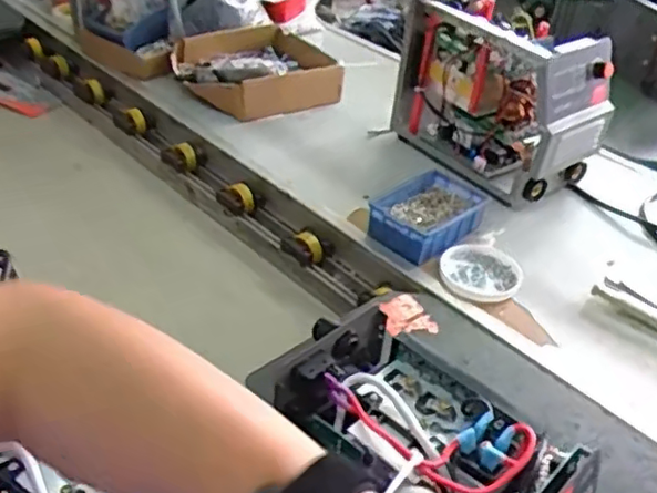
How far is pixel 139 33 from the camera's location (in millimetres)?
1414

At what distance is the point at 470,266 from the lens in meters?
0.90

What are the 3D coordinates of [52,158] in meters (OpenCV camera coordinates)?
(-0.464, -0.147, 1.190)

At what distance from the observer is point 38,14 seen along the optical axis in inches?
60.16

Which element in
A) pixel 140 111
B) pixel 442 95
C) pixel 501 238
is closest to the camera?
pixel 501 238

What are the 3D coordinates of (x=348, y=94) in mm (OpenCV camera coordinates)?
(35, -269, 1251)

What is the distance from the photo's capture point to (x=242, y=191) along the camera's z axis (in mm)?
1049

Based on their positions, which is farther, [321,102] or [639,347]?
[321,102]

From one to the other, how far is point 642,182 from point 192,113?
0.74 meters

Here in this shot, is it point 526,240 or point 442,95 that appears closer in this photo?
point 526,240

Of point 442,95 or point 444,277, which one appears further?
point 442,95

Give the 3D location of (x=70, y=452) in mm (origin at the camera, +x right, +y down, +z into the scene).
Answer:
(-100, 80, 274)

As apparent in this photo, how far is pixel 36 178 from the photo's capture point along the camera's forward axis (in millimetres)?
1173

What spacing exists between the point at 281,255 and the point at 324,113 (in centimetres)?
37.5

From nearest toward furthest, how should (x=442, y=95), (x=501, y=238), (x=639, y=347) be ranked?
1. (x=639, y=347)
2. (x=501, y=238)
3. (x=442, y=95)

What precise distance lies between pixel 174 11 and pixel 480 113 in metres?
0.66

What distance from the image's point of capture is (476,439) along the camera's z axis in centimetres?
48.4

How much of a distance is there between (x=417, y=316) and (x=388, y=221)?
0.15 m

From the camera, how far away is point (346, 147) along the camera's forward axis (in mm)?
1190

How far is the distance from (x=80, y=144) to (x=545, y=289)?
2.710ft

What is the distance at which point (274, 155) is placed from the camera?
3.805ft

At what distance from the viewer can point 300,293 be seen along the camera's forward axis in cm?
93.5

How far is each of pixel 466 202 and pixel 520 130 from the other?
0.17 meters
